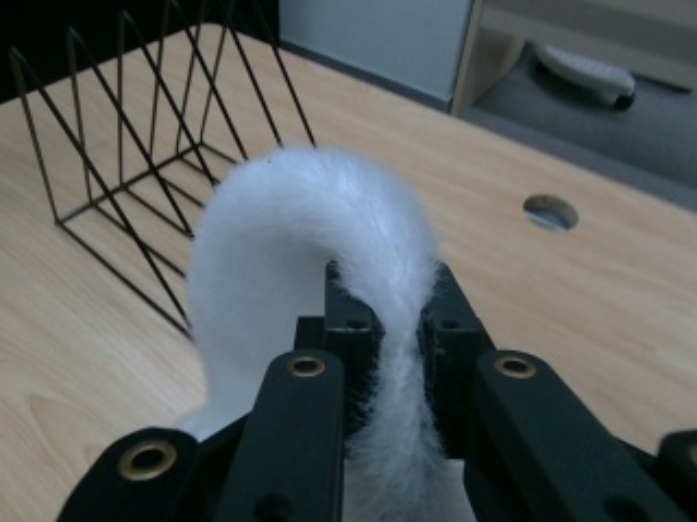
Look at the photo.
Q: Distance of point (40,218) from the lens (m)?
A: Looks like 0.402 metres.
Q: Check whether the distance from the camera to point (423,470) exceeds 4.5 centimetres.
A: Yep.
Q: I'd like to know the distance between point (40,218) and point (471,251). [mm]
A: Close to 369 millimetres.
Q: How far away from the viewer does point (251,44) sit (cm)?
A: Estimated at 63.6 centimetres.
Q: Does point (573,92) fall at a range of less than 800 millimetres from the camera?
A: Nope.
